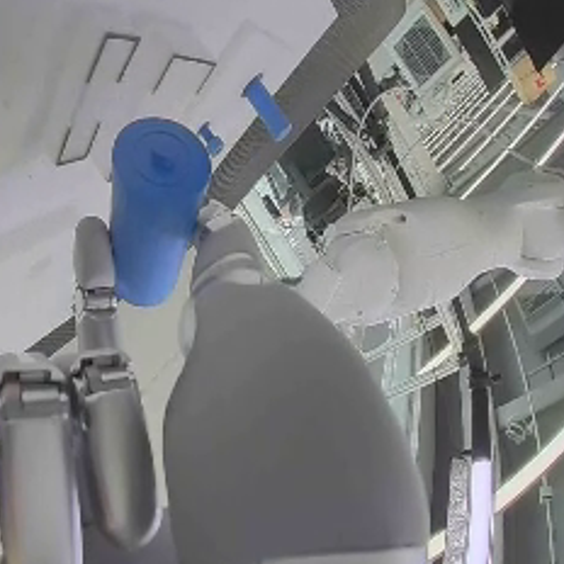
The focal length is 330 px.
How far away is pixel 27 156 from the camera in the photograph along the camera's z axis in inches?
4.27

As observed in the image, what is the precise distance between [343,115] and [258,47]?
26.03 inches

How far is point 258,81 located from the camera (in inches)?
9.88

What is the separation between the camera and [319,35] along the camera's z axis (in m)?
0.311

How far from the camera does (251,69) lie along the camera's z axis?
24.4cm

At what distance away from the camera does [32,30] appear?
0.239ft

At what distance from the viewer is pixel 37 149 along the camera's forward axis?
0.111m

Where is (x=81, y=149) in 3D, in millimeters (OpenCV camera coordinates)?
(-88, -52, 126)

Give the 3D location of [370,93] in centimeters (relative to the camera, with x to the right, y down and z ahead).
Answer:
(23.3, -36.0, 76.9)

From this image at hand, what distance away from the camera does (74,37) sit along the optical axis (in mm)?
90

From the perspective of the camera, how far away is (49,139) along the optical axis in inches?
4.47

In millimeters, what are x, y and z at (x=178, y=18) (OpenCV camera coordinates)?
(-41, -101, 133)

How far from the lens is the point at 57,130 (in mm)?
113
